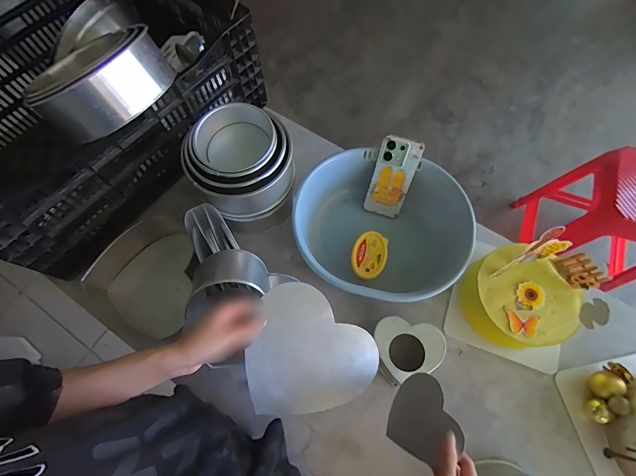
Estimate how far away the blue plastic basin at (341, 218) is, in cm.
64.1
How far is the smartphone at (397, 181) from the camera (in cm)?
65.3
